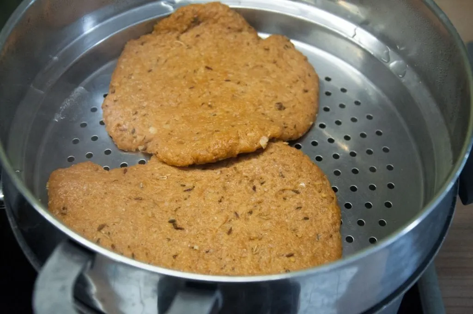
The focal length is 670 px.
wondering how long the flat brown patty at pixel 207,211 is Approx. 5.7 inches
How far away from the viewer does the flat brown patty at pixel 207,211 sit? Approx. 13.3 inches
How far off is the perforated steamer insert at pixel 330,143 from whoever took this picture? Approx. 15.0 inches
